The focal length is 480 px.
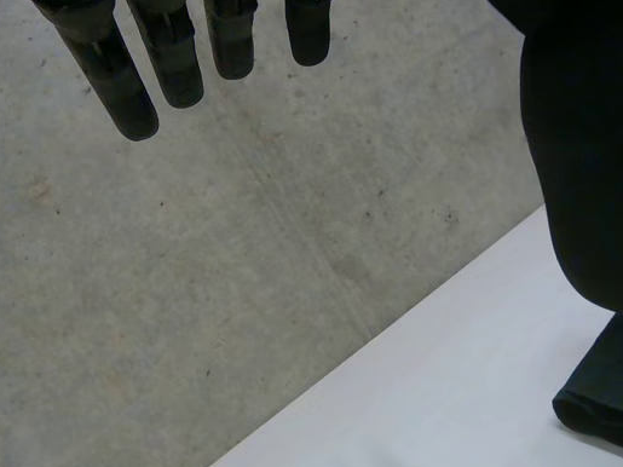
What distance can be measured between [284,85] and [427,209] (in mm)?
281

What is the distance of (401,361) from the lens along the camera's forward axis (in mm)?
544

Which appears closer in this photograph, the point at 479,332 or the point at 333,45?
the point at 479,332

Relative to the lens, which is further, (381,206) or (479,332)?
(381,206)

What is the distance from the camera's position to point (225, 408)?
2.046 feet

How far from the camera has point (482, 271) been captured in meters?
0.655

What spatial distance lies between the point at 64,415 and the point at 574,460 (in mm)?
555

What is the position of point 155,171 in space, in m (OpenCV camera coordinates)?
(-0.204, -0.081, 0.629)

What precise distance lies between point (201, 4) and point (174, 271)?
36.9 centimetres

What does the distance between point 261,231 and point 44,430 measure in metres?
0.359

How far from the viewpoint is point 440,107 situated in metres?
0.746

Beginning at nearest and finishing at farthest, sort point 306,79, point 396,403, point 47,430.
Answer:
1. point 396,403
2. point 47,430
3. point 306,79

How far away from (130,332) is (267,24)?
1.521 feet

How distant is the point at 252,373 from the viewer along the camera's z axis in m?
0.636

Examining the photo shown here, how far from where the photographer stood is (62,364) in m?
0.581

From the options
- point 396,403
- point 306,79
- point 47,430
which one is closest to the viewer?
point 396,403

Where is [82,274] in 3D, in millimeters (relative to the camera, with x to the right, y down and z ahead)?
(-284, 51, 596)

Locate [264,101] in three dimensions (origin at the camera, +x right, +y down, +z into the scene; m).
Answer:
(-0.066, -0.187, 0.676)

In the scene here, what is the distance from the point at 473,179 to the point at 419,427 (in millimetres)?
465

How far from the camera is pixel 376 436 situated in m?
0.425

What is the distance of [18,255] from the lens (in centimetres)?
58.0

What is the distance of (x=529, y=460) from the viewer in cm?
28.8

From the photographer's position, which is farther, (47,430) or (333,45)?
(333,45)
